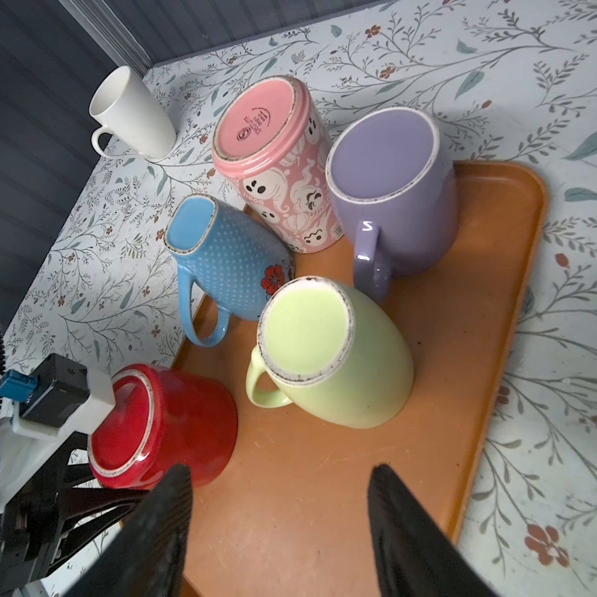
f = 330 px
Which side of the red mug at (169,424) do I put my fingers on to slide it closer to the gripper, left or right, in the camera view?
left

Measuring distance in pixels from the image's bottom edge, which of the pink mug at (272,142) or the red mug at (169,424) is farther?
the pink mug

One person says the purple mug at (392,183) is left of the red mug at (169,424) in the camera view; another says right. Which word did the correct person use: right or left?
right

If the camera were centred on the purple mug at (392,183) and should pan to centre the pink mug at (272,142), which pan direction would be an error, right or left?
right

